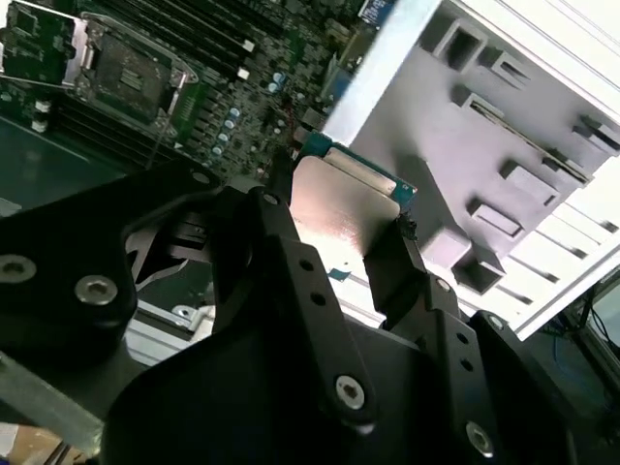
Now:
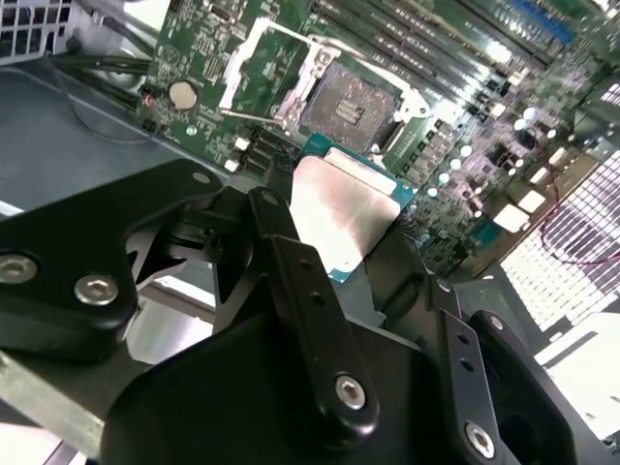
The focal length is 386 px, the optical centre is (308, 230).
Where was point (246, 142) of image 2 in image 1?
[45, 106]
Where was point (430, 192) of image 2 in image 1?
[215, 150]
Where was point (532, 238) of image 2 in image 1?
hidden
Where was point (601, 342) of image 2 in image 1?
hidden
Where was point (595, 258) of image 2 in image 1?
hidden
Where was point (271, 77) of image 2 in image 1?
[61, 50]
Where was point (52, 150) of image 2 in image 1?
out of view
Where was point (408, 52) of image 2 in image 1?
[166, 26]
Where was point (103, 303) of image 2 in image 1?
on the gripper
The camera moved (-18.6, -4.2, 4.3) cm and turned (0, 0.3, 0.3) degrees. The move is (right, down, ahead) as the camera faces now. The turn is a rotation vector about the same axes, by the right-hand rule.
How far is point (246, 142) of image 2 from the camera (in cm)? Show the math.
In image 1: (45, 106)
Lens distortion: small
Without the rotation = (45, 106) rotated by (0, -0.3, -0.3) degrees = (41, 107)
Parallax in x = 41 - 246 = -205 px
Pixels from centre = 41 - 308 = -267 px
Depth = (focal length * move right - pixels from centre * move ahead) / parallax = (386 * (-18.6) - (-267) * 4.3) / (-205) = (-7179.6 - (-1148.1)) / (-205) = -6031.5 / (-205) = 29.4 cm
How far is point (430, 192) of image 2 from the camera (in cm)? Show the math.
In image 1: (215, 150)
Lens distortion: small
Without the rotation = (215, 150) rotated by (0, -0.3, -0.3) degrees = (212, 150)
Parallax in x = 212 - 430 = -218 px
Pixels from centre = 212 - 308 = -96 px
Depth = (focal length * move right - pixels from centre * move ahead) / parallax = (386 * (-18.6) - (-96) * 4.3) / (-218) = (-7179.6 - (-412.8)) / (-218) = -6766.8 / (-218) = 31.0 cm
